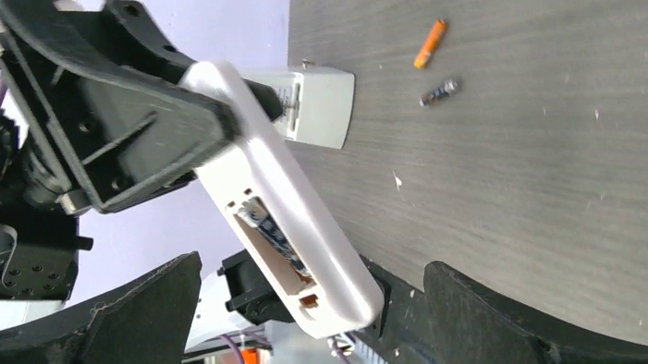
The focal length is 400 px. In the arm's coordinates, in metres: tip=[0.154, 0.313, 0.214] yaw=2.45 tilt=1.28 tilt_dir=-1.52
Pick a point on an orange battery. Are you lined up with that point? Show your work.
Orange battery: pixel (439, 27)
Spot straight below the gripper: (624, 239)
Error right in the picture ~ -0.146 m
Error up in the picture ~ 0.165 m
Picture right, in the arm's axes = (cos(yaw), sin(yaw)) = (cos(2.45), sin(2.45)) = (-0.770, 0.638)
Picture up, in the arm's axes = (-sin(yaw), cos(yaw)) = (-0.638, -0.770)
Move = error right * picture right + error up * picture up = -0.146 * (-0.770, 0.638) + 0.165 * (-0.638, -0.770) = (0.007, -0.220) m
Goal = tip + move = (0.154, 0.313) + (0.007, -0.220) = (0.161, 0.093) m
Distance to move = sqrt(0.007**2 + (-0.220)**2) = 0.220 m
Lined up (within 0.02 m)? 0.220 >= 0.02, so no
